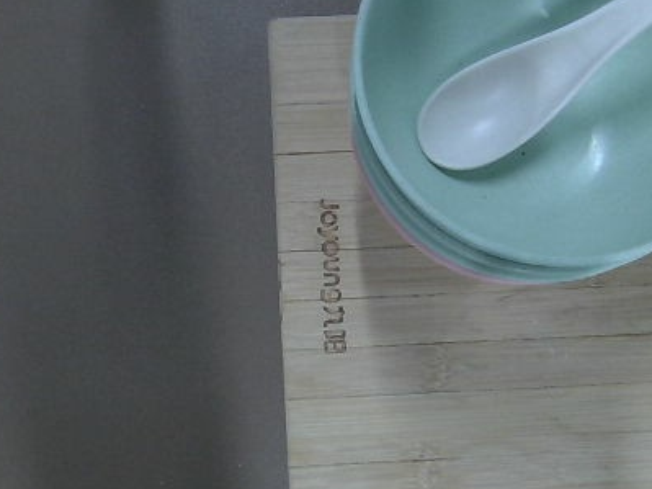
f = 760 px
Please report the distance between the lens and the wooden board at (540, 442). (Unit: m) Digits only. 0.342
Compute the depth of the point at (613, 422) in camera coordinates. (Unit: m) Digits only. 0.343
Which is the far one, the point at (610, 484) or the point at (492, 90)? point at (610, 484)
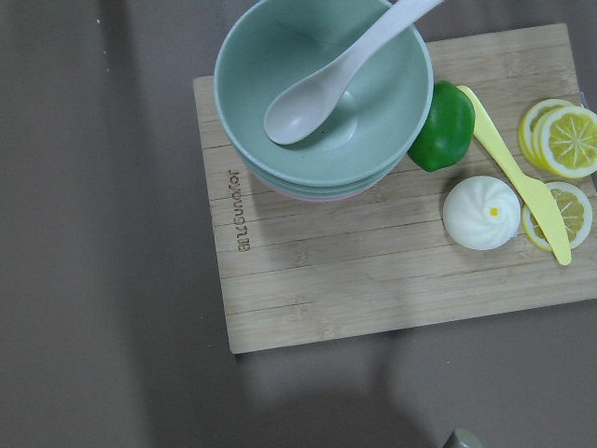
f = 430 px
Please report the distance between the lens and the point at (518, 313). (Unit: m) Digits only. 0.371
Compute the depth of the wooden board at (372, 279) in camera coordinates. (Unit: m) Digits only. 0.368
